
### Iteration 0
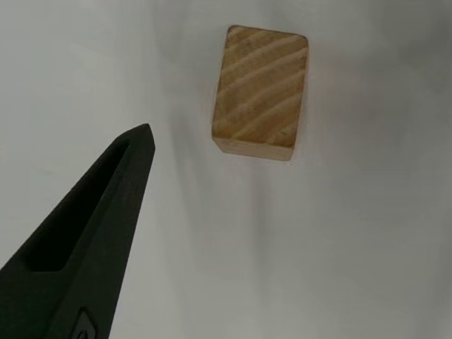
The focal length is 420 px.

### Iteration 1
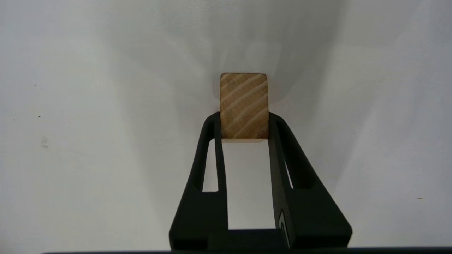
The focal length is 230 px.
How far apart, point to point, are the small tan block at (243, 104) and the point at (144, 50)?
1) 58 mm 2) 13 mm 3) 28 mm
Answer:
1)
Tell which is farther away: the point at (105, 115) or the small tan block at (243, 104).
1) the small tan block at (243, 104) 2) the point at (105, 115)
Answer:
2)
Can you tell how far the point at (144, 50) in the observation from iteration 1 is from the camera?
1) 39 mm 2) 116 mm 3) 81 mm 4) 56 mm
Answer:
2)
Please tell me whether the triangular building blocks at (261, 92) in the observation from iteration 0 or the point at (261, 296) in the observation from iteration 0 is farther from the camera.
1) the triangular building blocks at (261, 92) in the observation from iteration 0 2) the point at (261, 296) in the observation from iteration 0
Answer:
2)
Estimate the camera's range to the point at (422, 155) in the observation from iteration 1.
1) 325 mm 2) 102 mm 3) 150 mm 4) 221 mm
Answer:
3)
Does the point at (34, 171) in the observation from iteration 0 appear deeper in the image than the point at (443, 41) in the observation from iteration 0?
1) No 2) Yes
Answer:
2)
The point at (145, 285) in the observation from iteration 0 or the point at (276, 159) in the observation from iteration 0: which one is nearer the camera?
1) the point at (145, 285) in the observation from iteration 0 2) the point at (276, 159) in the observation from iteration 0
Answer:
2)
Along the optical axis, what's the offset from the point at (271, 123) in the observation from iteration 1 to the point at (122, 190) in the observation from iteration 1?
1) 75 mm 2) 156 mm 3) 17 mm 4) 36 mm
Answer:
1)
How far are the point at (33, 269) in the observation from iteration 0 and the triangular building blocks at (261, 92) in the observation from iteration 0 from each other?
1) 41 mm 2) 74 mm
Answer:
2)
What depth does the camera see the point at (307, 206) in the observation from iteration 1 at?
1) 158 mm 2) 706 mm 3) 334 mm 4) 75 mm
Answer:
4)
